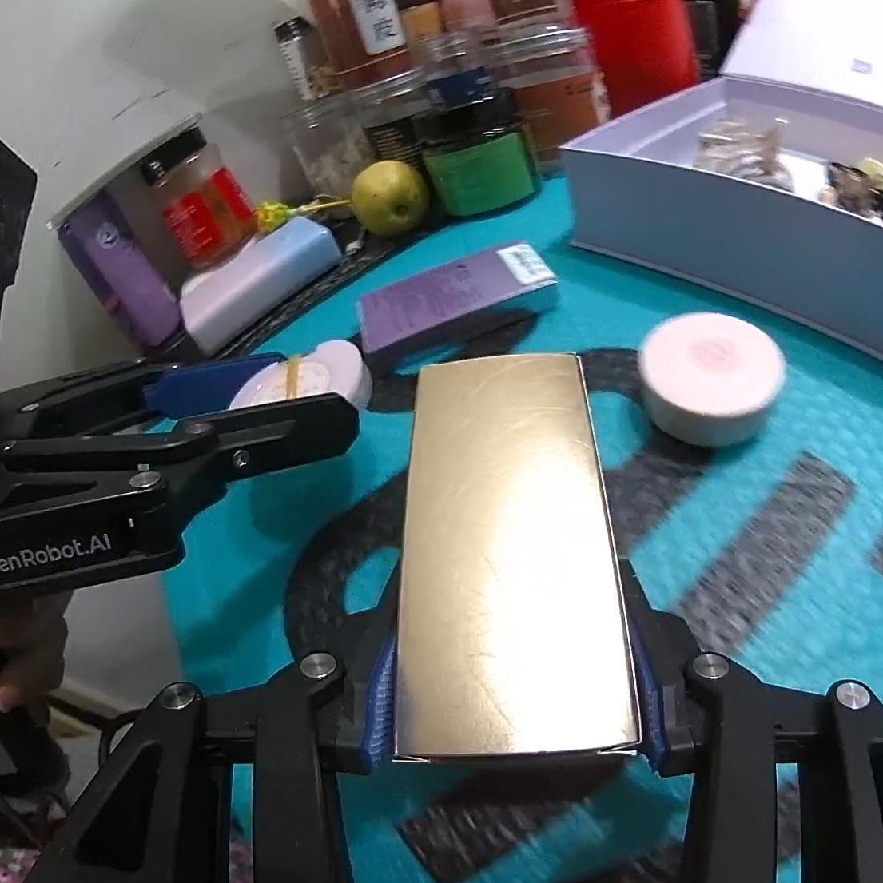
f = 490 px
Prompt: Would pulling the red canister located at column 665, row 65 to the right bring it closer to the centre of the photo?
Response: No.

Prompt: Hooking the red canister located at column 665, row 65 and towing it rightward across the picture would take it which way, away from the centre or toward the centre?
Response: Away from the centre.

